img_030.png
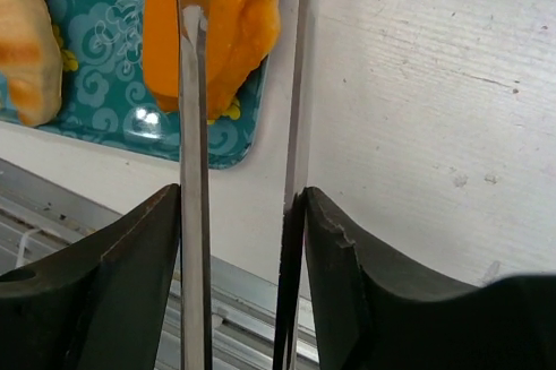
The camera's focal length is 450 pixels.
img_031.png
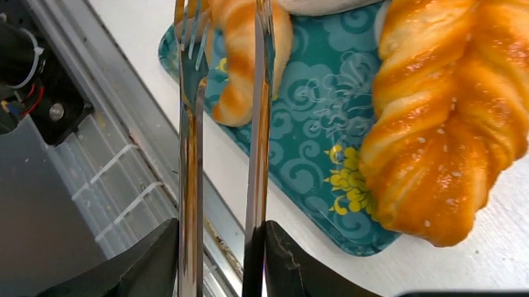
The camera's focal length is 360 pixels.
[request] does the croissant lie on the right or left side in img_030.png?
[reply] left
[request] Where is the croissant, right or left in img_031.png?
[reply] right
